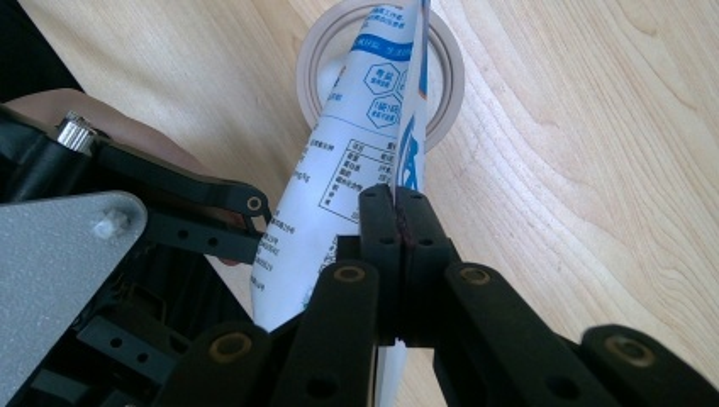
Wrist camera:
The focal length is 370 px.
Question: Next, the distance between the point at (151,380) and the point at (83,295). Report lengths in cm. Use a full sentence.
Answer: A string stretched from the point at (151,380) to the point at (83,295) would measure 5.1 cm.

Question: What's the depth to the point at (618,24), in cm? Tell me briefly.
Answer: The scene depth at the point at (618,24) is 26.2 cm.

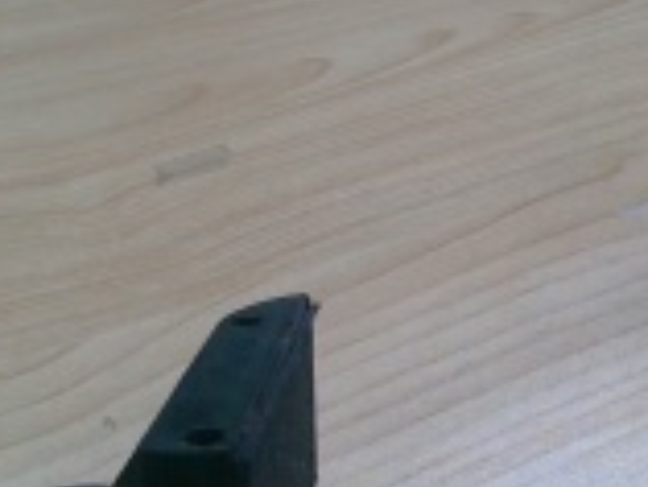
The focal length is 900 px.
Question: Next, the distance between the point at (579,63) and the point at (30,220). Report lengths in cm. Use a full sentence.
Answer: A string stretched from the point at (579,63) to the point at (30,220) would measure 18.4 cm.

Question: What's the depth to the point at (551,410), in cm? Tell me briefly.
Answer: The scene depth at the point at (551,410) is 18.6 cm.

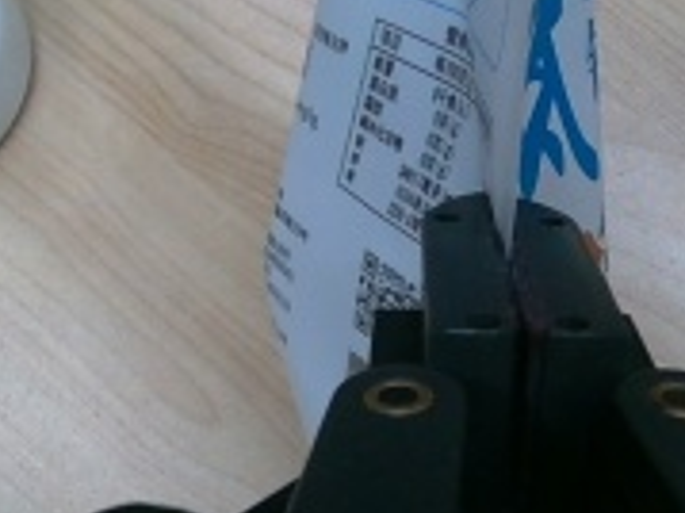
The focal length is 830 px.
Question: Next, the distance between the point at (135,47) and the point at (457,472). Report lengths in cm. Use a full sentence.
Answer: A string stretched from the point at (135,47) to the point at (457,472) would measure 20.1 cm.

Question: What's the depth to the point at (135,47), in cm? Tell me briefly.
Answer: The scene depth at the point at (135,47) is 23.8 cm.

